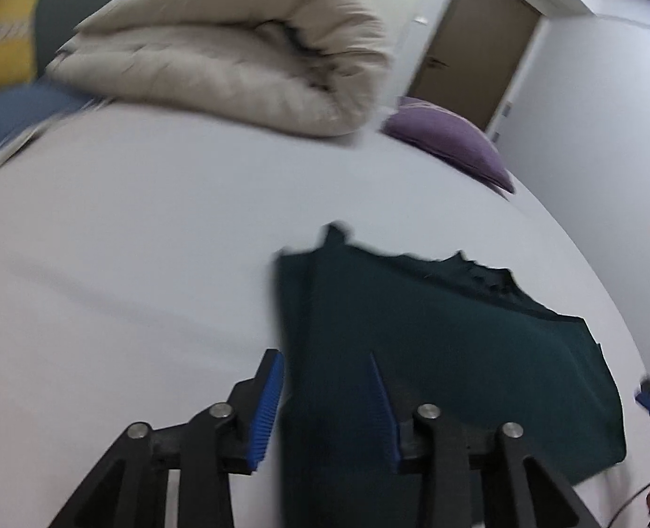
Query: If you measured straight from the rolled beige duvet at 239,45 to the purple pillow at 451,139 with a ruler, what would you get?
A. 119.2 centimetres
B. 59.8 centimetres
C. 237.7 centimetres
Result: B
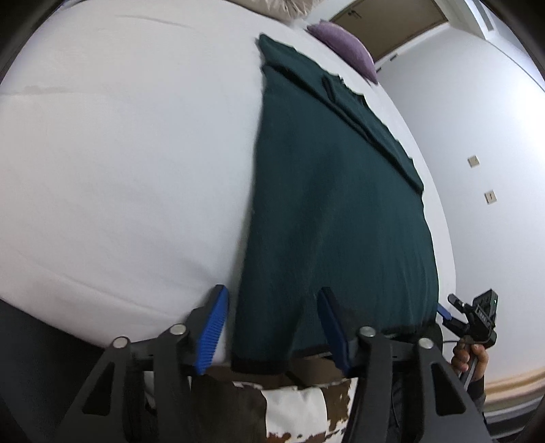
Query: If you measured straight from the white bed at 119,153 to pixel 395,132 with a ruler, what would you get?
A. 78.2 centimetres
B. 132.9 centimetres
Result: A
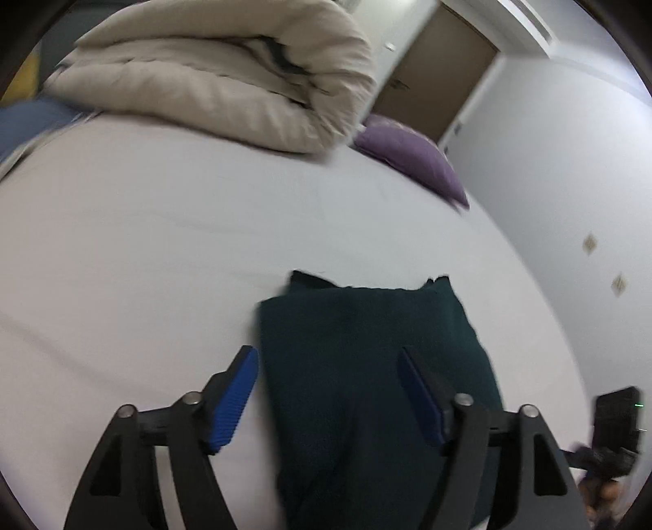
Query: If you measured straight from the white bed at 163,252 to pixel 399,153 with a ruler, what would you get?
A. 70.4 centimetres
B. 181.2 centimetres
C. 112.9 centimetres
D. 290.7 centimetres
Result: A
